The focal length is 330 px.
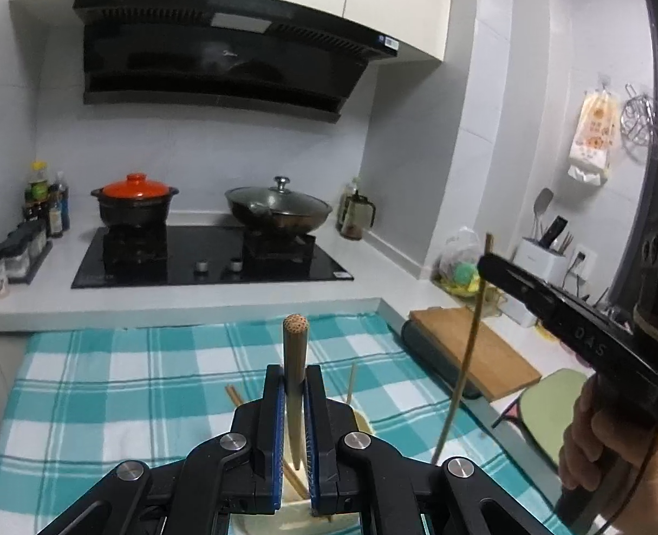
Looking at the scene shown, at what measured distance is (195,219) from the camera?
3.692 feet

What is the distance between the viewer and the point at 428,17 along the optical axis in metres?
0.814

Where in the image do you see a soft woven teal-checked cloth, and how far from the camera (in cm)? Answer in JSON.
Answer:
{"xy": [97, 408], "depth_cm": 41.0}

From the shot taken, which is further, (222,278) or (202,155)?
(202,155)

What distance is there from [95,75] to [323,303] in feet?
3.065

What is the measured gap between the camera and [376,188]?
1.273 metres

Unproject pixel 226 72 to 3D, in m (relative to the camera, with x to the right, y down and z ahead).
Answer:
(-0.291, -0.596, 0.856)

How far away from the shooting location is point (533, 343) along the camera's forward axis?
2.738ft

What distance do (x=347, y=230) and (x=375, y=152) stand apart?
33.4 cm

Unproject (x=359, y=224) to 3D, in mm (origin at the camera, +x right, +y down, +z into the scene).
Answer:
(121, -169, 1312)

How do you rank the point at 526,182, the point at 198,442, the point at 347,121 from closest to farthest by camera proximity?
the point at 198,442
the point at 526,182
the point at 347,121

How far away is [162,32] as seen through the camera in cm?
66.7

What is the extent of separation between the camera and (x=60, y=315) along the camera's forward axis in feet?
1.701

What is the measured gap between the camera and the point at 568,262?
0.887 metres

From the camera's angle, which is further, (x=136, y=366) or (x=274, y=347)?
(x=274, y=347)

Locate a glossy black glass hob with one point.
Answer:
[212, 262]

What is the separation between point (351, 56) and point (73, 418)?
1.180 metres

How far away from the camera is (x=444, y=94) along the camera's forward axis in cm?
92.5

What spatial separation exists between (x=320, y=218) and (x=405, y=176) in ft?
1.273
